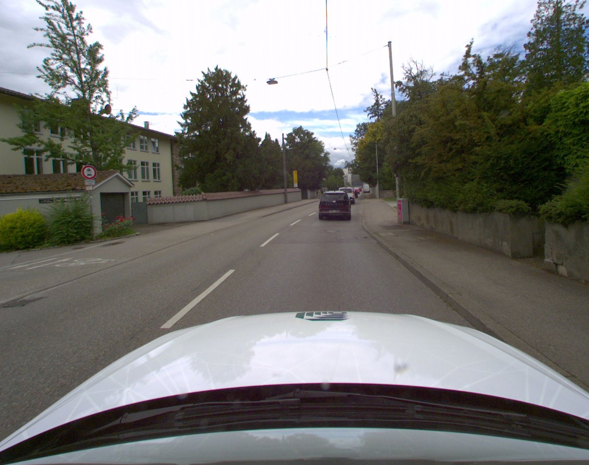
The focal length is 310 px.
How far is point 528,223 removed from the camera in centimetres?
623

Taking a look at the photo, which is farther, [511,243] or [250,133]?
[250,133]

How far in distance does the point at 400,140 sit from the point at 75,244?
1311cm

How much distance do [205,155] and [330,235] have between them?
67.6 ft

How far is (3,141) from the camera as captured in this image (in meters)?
17.7

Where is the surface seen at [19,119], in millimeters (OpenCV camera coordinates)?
(-15337, -6344, 18147)

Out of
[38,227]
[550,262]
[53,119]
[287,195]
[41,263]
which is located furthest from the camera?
[287,195]

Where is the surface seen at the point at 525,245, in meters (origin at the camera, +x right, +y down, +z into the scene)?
(4.61, 0.25, 6.01)

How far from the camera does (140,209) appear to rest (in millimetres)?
20507

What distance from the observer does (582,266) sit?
4.28 metres

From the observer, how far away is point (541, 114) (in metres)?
6.55

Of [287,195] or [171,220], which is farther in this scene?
[287,195]

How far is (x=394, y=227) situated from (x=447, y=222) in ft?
10.8

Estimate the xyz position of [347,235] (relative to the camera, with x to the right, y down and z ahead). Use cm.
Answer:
(201, 10, 1169)

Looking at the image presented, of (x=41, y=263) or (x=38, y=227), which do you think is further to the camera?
(x=38, y=227)

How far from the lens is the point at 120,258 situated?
32.3 ft

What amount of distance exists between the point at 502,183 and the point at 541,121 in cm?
189

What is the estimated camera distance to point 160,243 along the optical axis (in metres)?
12.4

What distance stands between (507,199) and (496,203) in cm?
24

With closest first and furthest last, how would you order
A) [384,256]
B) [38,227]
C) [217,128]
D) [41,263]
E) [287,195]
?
[384,256], [41,263], [38,227], [217,128], [287,195]

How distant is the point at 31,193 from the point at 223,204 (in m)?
11.5

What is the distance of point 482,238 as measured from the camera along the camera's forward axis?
23.4 ft

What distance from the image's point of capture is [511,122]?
650cm
